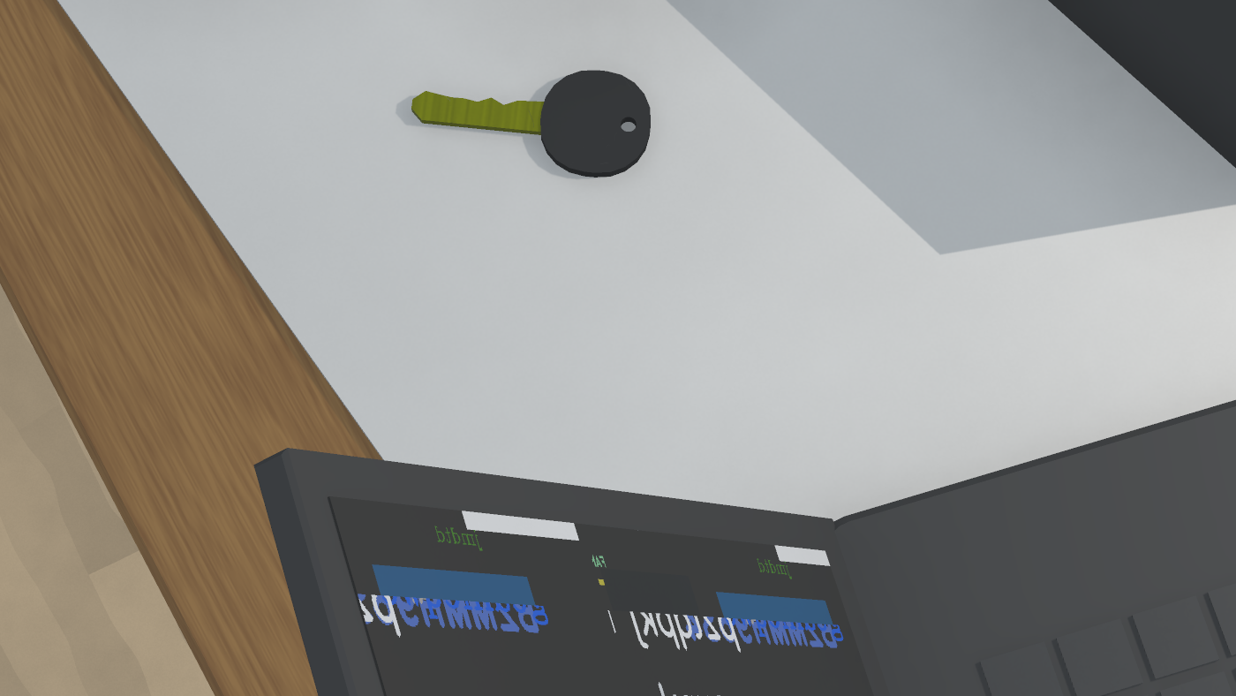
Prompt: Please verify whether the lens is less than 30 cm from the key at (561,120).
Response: nope

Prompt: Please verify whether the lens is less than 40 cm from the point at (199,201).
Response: nope

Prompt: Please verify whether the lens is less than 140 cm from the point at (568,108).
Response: yep

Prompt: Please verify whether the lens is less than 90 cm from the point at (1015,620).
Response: yep

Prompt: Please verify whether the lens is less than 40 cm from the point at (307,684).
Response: nope

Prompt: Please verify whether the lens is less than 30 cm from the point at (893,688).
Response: nope

